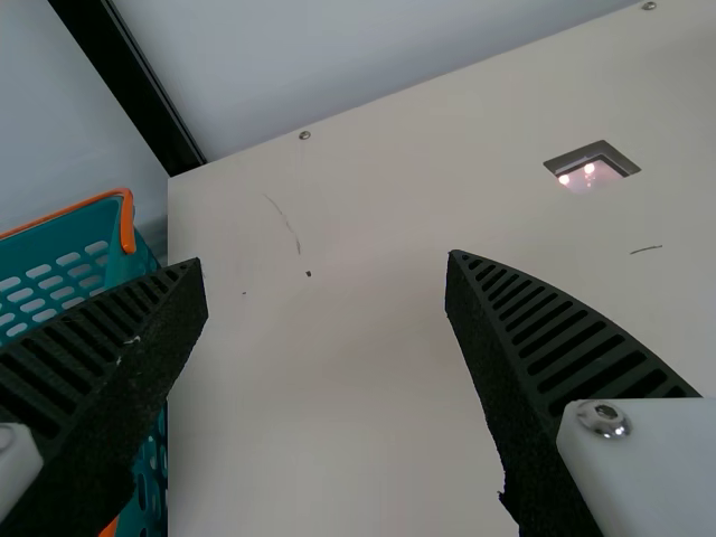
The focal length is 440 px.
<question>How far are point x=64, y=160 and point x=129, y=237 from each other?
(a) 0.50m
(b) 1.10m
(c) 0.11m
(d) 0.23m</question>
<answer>(d)</answer>
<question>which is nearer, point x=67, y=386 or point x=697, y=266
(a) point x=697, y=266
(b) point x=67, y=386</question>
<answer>(b)</answer>
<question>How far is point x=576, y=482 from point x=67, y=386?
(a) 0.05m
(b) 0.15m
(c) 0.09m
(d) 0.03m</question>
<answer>(c)</answer>
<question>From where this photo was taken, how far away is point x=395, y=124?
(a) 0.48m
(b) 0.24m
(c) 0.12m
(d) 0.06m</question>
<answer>(a)</answer>
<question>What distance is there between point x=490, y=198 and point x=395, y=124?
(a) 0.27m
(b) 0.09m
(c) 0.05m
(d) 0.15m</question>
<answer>(d)</answer>
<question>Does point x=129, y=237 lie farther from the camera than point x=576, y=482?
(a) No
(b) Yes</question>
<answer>(b)</answer>
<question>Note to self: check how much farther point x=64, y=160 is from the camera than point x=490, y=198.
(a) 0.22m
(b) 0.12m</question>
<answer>(b)</answer>
